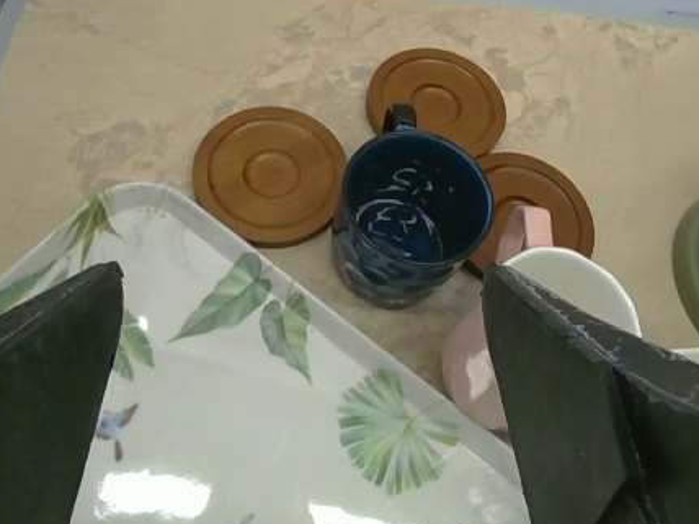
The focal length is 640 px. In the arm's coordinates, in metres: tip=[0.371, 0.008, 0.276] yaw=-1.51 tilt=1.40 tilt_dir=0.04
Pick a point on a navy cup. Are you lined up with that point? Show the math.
Navy cup: at (410, 214)
Where the gripper would land if it went straight down: (268, 448)
Gap right in the picture ≈ 0.088 m
Gap up in the picture ≈ 0.145 m
Picture right, in the arm's axes = (cos(yaw), sin(yaw)) = (cos(-1.51), sin(-1.51)) = (0.061, -0.998)
Picture up, in the arm's axes = (-sin(yaw), cos(yaw)) = (0.998, 0.061)
Move = gap right * picture right + gap up * picture up = 0.088 * (0.061, -0.998) + 0.145 * (0.998, 0.061) = (0.150, -0.079) m
New position = tip + move = (0.371, 0.008) + (0.150, -0.079) = (0.521, -0.071) m
Length of the move = sqrt(0.150^2 + (-0.079)^2) = 0.170 m
Lined up (within 0.02 m)? 0.170 >= 0.02, so no
